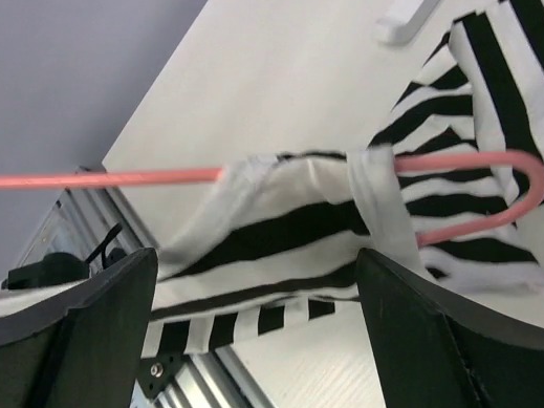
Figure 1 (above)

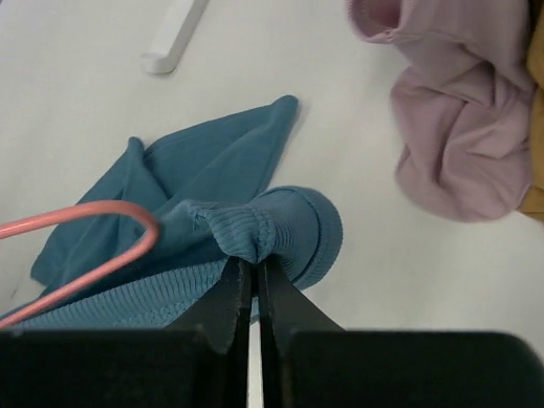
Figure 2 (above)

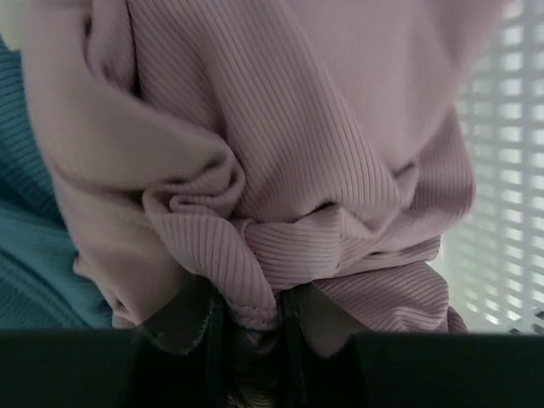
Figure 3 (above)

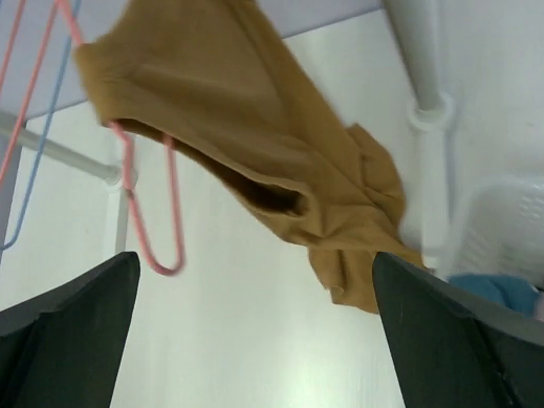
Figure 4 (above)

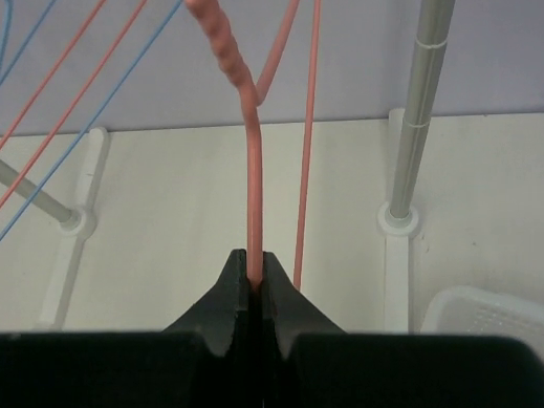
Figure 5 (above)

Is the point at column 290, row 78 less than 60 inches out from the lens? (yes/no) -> Yes.
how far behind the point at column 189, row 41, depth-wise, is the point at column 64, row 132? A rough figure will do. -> Behind the point at column 189, row 41, at a greater camera distance, sits the point at column 64, row 132, by 9 inches.
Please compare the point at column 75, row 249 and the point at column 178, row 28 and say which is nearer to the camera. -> Of the point at column 75, row 249 and the point at column 178, row 28, the shallower in depth is the point at column 178, row 28.
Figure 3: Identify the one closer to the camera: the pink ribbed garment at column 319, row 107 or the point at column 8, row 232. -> Looking at the pink ribbed garment at column 319, row 107 and the point at column 8, row 232, what sits nearer the lens is the pink ribbed garment at column 319, row 107.
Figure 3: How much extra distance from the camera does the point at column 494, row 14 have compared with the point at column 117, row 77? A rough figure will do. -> From the viewpoint, the point at column 494, row 14 is farther than the point at column 117, row 77 by approximately 1 inch.
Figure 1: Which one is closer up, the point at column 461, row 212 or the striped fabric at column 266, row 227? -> Of the point at column 461, row 212 and the striped fabric at column 266, row 227, the shallower in depth is the striped fabric at column 266, row 227.
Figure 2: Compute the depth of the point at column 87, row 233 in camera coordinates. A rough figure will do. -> From the look of it, the point at column 87, row 233 is 17 inches from the camera.
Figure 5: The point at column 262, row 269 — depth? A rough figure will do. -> The point at column 262, row 269 is at a depth of 5 inches.
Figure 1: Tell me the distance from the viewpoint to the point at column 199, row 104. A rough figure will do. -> The range from the camera to the point at column 199, row 104 is 22 inches.
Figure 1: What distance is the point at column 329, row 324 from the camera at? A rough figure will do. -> The point at column 329, row 324 is at a depth of 14 inches.
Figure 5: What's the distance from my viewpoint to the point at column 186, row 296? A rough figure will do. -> The point at column 186, row 296 lies at roughly 24 inches from the camera.
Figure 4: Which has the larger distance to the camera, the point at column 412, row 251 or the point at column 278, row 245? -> Between the point at column 412, row 251 and the point at column 278, row 245, the object deeper in the scene is the point at column 278, row 245.
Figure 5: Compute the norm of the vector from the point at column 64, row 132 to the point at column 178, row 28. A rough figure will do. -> The point at column 64, row 132 and the point at column 178, row 28 sit about 15 inches from each other.
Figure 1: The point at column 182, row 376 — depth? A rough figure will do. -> The point at column 182, row 376 is at a depth of 17 inches.
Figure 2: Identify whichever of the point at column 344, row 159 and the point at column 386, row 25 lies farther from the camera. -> Of the point at column 344, row 159 and the point at column 386, row 25, the more distant from the viewpoint is the point at column 344, row 159.
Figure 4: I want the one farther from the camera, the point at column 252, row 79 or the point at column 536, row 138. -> Measured from the camera, the farther of the point at column 252, row 79 and the point at column 536, row 138 is the point at column 536, row 138.
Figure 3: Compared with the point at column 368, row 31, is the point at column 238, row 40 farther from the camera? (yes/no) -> No.
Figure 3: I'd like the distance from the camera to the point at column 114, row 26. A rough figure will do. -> Measured from the camera, the point at column 114, row 26 is 6 inches away.
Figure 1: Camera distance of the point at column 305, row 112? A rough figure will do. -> Relative to the camera, the point at column 305, row 112 sits at a depth of 18 inches.
